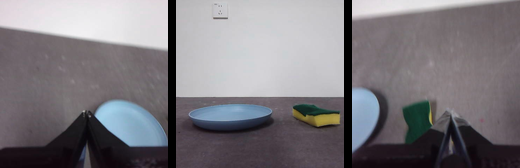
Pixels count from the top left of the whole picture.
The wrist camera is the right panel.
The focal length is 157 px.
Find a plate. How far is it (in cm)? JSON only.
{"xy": [355, 120], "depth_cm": 42.5}
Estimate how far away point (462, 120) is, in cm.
10.7
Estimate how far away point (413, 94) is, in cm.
45.1
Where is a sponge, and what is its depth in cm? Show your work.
Position in the image: (418, 120)
Endpoints: (406, 123), (432, 120)
Size in the image = √((432 - 406)² + (123 - 120)²) = 26 px
Actual size ≈ 5.9 cm
Depth = focal length × actual size / size in the image = 157 × 5.9 / 26 = 35.6 cm
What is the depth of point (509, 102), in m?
0.391
